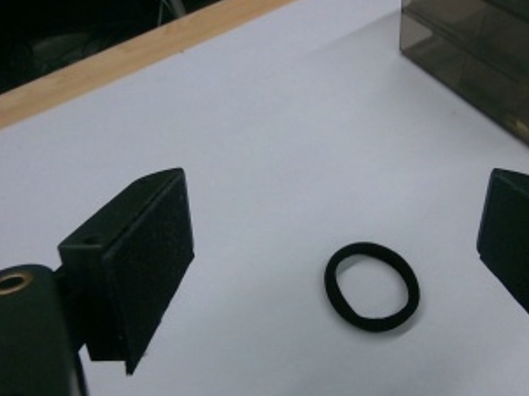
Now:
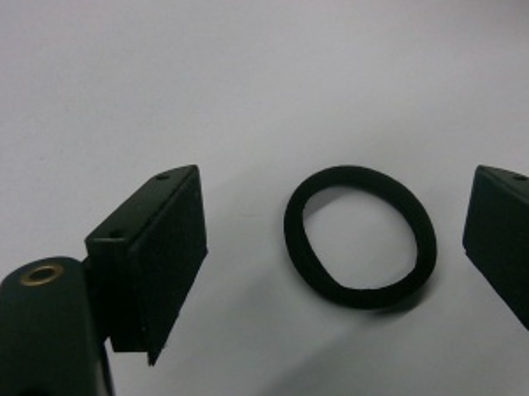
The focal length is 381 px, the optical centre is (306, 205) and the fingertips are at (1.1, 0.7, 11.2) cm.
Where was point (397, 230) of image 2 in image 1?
[395, 283]
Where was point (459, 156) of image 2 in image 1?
[437, 234]
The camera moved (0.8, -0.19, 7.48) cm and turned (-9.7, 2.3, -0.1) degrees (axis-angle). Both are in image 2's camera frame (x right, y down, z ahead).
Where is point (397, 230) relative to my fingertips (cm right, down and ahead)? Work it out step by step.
In image 1: (395, 283)
Lens distortion: small
Without the rotation = (395, 283) rotated by (9.7, -2.3, 0.1) degrees = (377, 217)
Parallax in x = 377 - 397 = -20 px
Pixels from centre = 377 - 306 = 71 px
Depth = (focal length × move right - pixels from centre × move ahead) / parallax = (381 × 0.8 - 71 × 7.48) / (-20) = (304.8 - 531.08) / (-20) = -226.28 / (-20) = 11.3 cm
Right of the camera = (x - centre x) × depth / focal length = (397 - 306) × 11.3 / 381 = 2.7 cm
Down from the camera = (y - centre y) × depth / focal length = (230 - 205) × 11.3 / 381 = 0.7 cm
From the fingertips = (right, down, depth) - fingertips = (2.7, 0.7, 11.3) - (1.1, 0.7, 11.2) = (1.6, 0.0, 0.1) cm
Would closing now pinch that exact spot? yes
